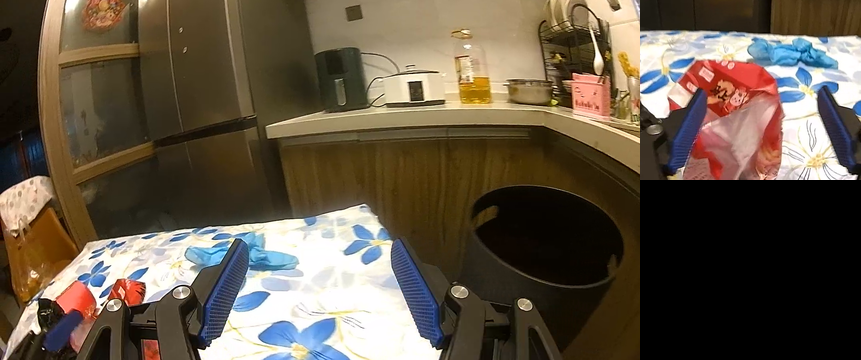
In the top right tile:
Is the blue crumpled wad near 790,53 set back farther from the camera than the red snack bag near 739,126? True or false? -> True
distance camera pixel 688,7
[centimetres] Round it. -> I'd say 98 centimetres.
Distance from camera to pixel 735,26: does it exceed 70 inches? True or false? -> False
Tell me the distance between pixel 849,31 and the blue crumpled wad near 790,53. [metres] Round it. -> About 0.62 metres apart.
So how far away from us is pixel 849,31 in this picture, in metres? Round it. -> About 0.78 metres.
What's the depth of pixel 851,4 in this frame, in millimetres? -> Around 709 millimetres.
